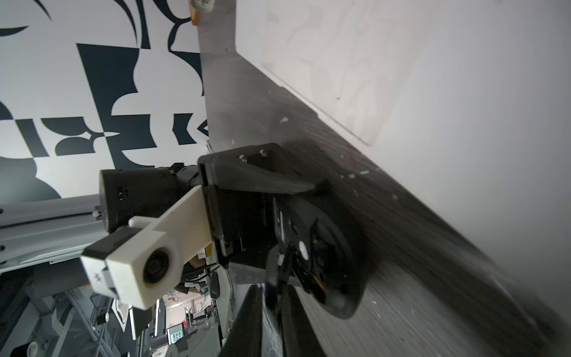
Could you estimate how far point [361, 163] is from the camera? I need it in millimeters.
About 102 millimeters

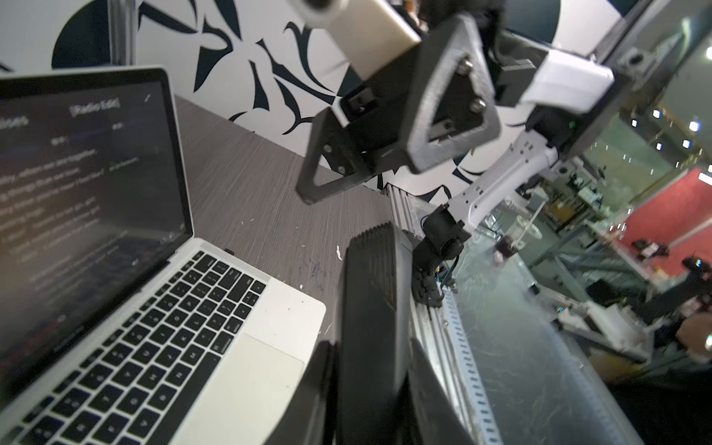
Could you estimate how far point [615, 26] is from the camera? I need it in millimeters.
About 574 millimeters

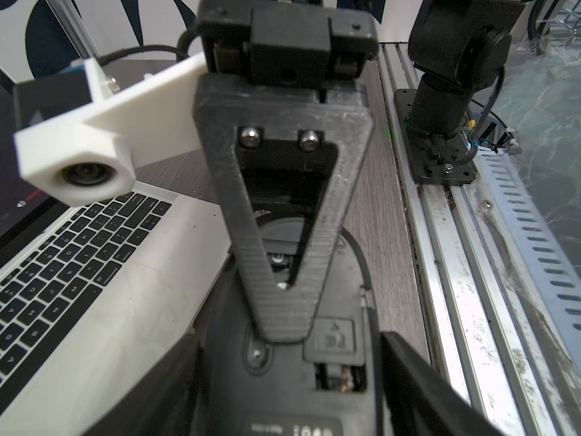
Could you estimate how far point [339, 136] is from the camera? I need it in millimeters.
About 87 millimeters

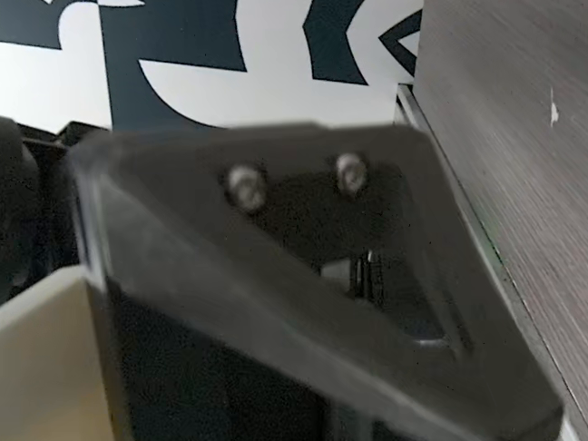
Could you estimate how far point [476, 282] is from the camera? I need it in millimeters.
About 99 millimeters

